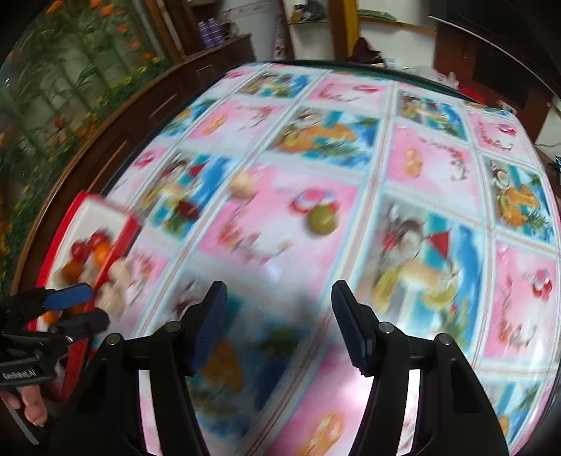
How far off is the red tomato at column 98, row 236 from whoever took this picture? Answer: Roughly 19.9 cm.
How far should the jaws open to grab the green fruit at column 322, row 220? Answer: Roughly 2.4 cm.
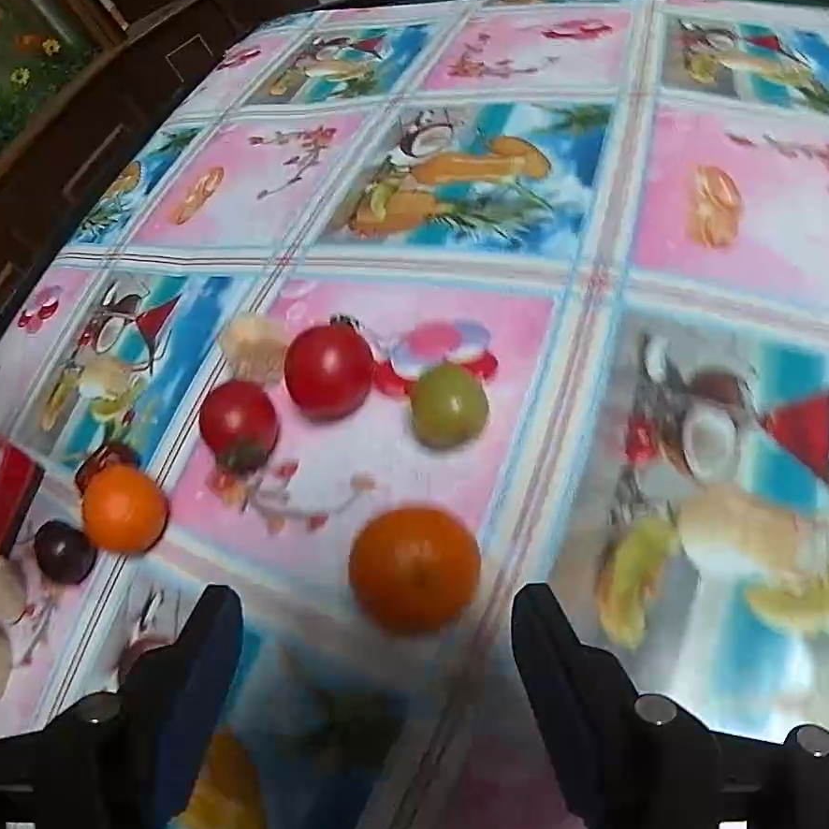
How far off is the fruit at column 414, row 564 from whoever took this picture? Answer: Roughly 13.8 cm.
How far should the jaws open to grab the fruit at column 414, row 564? Answer: Roughly 3.3 cm.
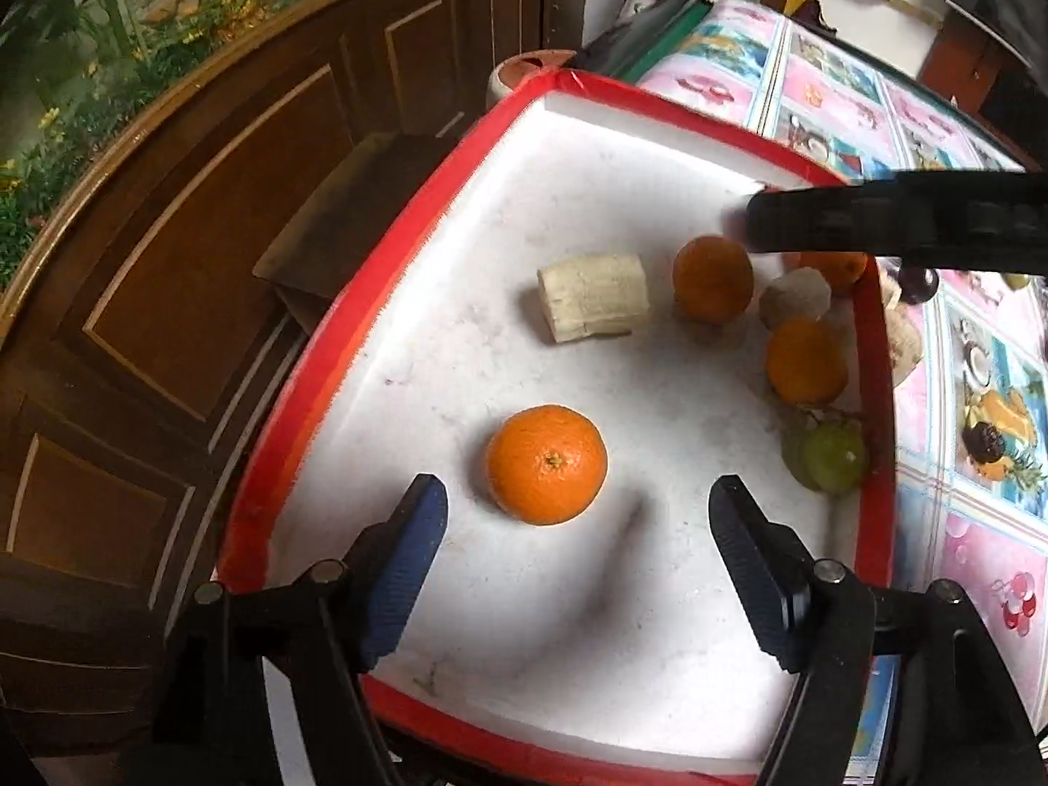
How far off is the green round fruit at column 831, row 449 from whoever took this picture? Answer: Roughly 13.8 cm.
How far should the jaws open to grab the orange at column 548, row 456? Answer: Roughly 3.3 cm.
